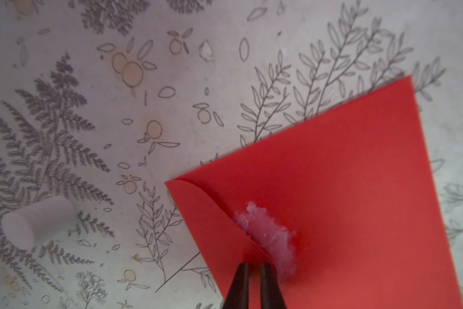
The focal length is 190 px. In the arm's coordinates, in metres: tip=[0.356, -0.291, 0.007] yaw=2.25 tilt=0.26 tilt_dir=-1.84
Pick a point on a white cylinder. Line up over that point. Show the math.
White cylinder: pixel (50, 217)
Going straight down, the gripper lands at: (259, 270)
Offset right in the picture ≈ -0.106 m
Offset up in the picture ≈ 0.024 m
Picture right, in the arm's axes = (cos(yaw), sin(yaw)) = (cos(2.25), sin(2.25)) = (-0.628, 0.778)
Picture up, in the arm's axes = (-sin(yaw), cos(yaw)) = (-0.778, -0.628)
Move = offset right × picture right + offset up × picture up = -0.106 × (-0.628, 0.778) + 0.024 × (-0.778, -0.628) = (0.048, -0.098) m
Goal = tip + move = (0.356, -0.291) + (0.048, -0.098) = (0.404, -0.389) m
Length of the move = √(0.048² + (-0.098)²) = 0.109 m
Lined up already (within 0.02 m)? 0.109 ≥ 0.02, so no
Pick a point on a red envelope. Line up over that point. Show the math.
Red envelope: pixel (337, 176)
Going straight down, the gripper lands at: (259, 270)
Offset right in the picture ≈ 0.033 m
Offset up in the picture ≈ 0.048 m
Picture right, in the arm's axes = (cos(yaw), sin(yaw)) = (cos(2.25), sin(2.25)) = (-0.628, 0.778)
Picture up, in the arm's axes = (-sin(yaw), cos(yaw)) = (-0.778, -0.628)
Move = offset right × picture right + offset up × picture up = 0.033 × (-0.628, 0.778) + 0.048 × (-0.778, -0.628) = (-0.058, -0.004) m
Goal = tip + move = (0.356, -0.291) + (-0.058, -0.004) = (0.298, -0.295) m
Length of the move = √((-0.058)² + (-0.004)²) = 0.058 m
Lined up already (within 0.02 m)? 0.058 ≥ 0.02, so no
